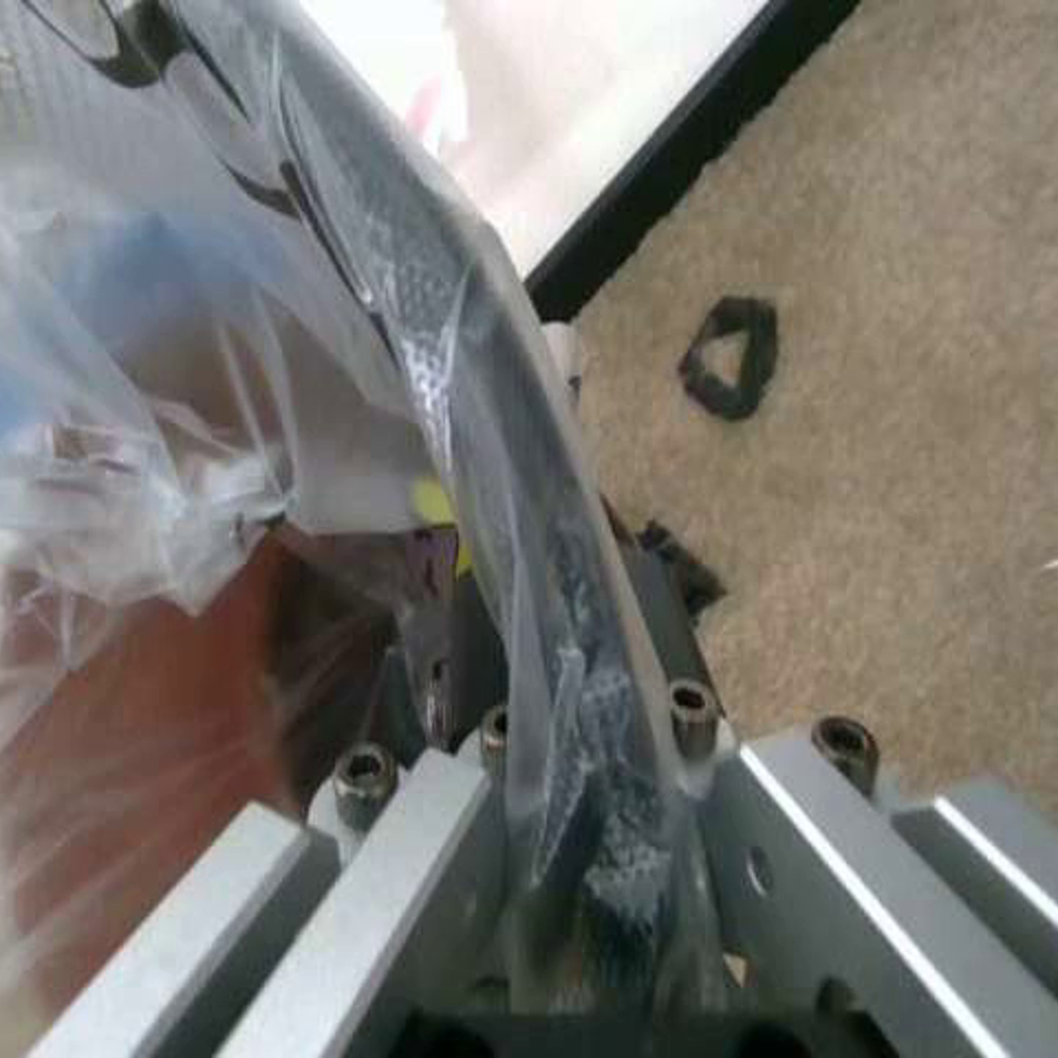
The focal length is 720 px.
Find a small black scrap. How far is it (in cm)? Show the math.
Position in the image: (732, 314)
Endpoints: (696, 337), (772, 372)
Span in the image = √((772 - 696)² + (372 - 337)²) = 84 px
Physical span ≈ 5.3 cm
Distance from the camera = focal length · physical span / span in the image = 720 · 5.3 / 84 = 45.4 cm
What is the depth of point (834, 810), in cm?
7.3
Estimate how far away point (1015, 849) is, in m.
0.068
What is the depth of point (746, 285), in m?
0.472
